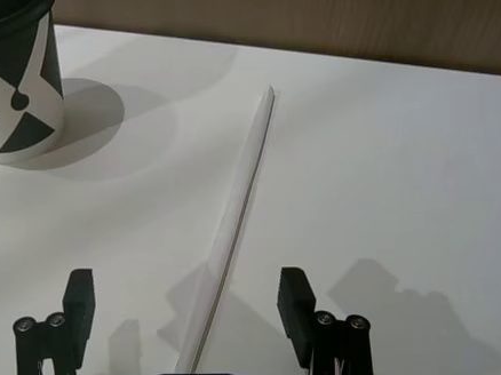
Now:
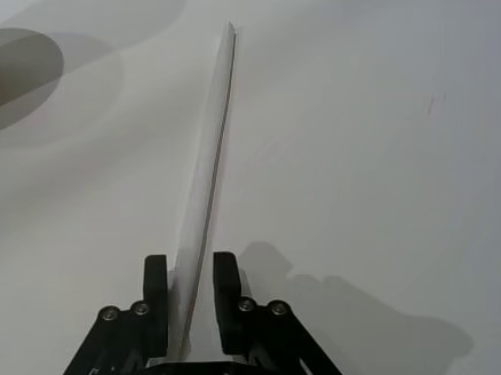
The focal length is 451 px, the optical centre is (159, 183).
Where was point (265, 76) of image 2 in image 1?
[300, 133]
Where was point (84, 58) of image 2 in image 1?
[141, 108]
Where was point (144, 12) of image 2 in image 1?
[195, 71]
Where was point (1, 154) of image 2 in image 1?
[69, 185]
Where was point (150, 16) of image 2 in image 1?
[200, 75]
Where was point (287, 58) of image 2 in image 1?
[320, 119]
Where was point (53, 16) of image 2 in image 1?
[115, 70]
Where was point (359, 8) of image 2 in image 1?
[385, 79]
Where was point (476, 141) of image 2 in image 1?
[487, 201]
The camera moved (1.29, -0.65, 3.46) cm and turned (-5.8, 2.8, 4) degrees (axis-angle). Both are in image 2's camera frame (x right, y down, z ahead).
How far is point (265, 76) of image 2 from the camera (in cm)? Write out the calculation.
Same point in image 1: (300, 133)
Lens distortion: small
Without the rotation = (300, 133) rotated by (5.8, -2.8, -4) degrees = (273, 78)
Parallax in x = 273 − 265 = 8 px, too small to triangulate
Depth by eye ≈ 24.6 cm
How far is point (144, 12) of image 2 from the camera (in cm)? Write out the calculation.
Same point in image 1: (195, 71)
Lens distortion: small
Without the rotation = (195, 71) rotated by (5.8, -2.8, -4) degrees = (164, 20)
Parallax in x = 164 − 144 = 20 px
Pixels from centre = 164 − 159 = 5 px
Depth = (focal length × move right − pixels from centre × move ahead) / parallax = (451 × 1.29 − 5 × 3.46) / 20 = (581.79 − 17.3) / 20 = 564.49 / 20 = 28.2 cm
